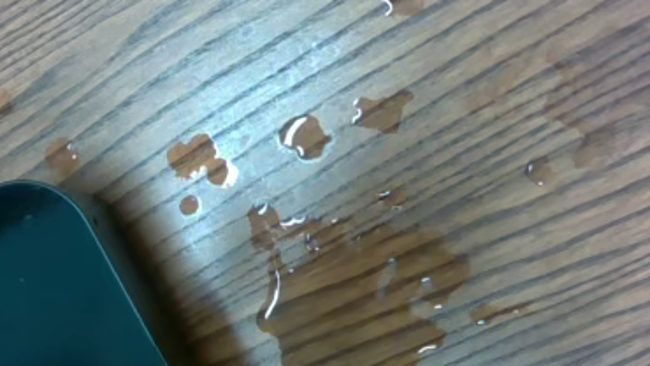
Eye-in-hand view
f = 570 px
400 millimetres: is the surface at (350, 60) farther than that from the camera? True or false?
False.
please estimate depth for the surface at (239, 322)
Approx. 217 millimetres.
How far does the camera sit from the surface at (364, 155)?
Approx. 214 millimetres.
distance camera the surface at (382, 247)
Approx. 216 millimetres.
Checking: how far is the surface at (222, 264) from my camera right now?
Approx. 216 millimetres.
I'd like the distance from the camera to the surface at (494, 29).
Approx. 212 millimetres.
